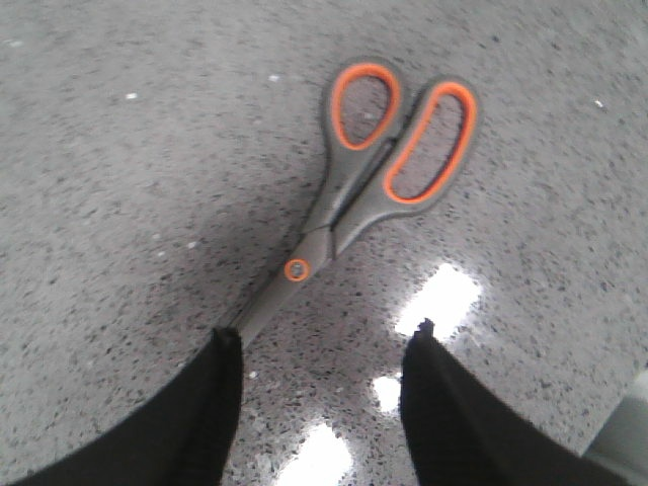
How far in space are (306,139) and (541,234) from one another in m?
0.123

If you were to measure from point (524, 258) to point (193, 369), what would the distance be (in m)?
0.190

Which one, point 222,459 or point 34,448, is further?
point 34,448

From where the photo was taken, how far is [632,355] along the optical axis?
0.760 feet

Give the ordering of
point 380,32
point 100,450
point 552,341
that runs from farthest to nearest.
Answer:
point 380,32 > point 552,341 > point 100,450

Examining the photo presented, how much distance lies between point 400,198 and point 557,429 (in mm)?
127

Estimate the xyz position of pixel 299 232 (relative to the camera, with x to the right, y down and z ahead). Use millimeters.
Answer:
(-12, 5, 244)

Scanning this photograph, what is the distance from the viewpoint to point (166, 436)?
71mm

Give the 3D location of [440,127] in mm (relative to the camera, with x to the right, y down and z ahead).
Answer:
(58, -48, 249)

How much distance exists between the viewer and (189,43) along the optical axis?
257 mm

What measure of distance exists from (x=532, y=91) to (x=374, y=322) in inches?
5.43

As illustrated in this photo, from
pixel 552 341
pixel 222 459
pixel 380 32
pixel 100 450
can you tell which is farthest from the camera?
pixel 380 32

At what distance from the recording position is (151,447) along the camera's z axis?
6.9cm

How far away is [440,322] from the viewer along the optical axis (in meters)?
0.237

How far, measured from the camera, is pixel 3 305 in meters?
0.244

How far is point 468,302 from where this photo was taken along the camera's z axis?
0.237 m

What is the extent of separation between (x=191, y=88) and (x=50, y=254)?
0.107 meters

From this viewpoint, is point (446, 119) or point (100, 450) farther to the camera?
point (446, 119)

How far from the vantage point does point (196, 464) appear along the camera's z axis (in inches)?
3.36

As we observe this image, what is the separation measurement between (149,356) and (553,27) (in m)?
0.256

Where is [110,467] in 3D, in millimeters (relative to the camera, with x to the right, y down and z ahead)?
(-27, 31, 63)

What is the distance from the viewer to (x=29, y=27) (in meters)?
0.260

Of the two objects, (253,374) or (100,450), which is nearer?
(100,450)
